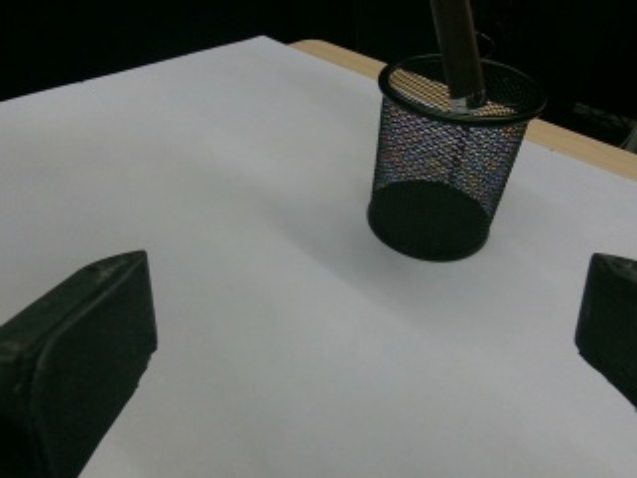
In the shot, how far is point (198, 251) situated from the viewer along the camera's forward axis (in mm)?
272

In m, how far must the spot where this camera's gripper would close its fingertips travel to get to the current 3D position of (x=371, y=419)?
0.111

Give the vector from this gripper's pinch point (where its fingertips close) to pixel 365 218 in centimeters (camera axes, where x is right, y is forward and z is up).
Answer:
(2.2, 18.8, 2.1)

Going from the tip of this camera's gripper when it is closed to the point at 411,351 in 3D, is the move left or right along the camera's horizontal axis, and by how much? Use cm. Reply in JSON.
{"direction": "right", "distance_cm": 3.7}

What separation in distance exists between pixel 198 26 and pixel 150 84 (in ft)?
1.689

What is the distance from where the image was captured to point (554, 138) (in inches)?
17.17

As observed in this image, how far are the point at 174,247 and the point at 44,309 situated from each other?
217 millimetres

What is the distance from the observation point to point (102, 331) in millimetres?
67

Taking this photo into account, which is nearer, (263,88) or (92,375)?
(92,375)

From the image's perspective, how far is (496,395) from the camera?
0.664ft

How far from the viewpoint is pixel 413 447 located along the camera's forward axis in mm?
184

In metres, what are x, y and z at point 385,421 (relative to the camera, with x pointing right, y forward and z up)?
(0.030, 0.193, -0.081)

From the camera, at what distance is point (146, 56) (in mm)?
833

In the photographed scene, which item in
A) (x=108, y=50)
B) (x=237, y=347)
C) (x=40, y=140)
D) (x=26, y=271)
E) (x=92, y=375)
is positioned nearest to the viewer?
(x=92, y=375)

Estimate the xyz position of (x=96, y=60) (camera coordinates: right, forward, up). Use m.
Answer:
(-0.393, 0.767, 0.316)

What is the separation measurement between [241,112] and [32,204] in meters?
0.195

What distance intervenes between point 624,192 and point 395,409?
0.879 ft

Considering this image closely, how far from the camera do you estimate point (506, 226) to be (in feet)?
0.976

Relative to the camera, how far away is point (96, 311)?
2.60 inches

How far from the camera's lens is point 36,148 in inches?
14.04

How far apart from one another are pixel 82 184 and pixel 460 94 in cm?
27.0

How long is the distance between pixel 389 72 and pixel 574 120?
1.854 metres

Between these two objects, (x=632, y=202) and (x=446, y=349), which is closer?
(x=446, y=349)

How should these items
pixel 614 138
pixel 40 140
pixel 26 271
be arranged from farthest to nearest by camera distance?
1. pixel 614 138
2. pixel 40 140
3. pixel 26 271

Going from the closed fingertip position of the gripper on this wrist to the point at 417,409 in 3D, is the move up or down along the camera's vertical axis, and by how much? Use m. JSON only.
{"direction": "down", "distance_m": 0.072}

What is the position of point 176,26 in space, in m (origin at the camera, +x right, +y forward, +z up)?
(-0.279, 0.850, 0.417)

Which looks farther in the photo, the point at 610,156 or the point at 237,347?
the point at 610,156
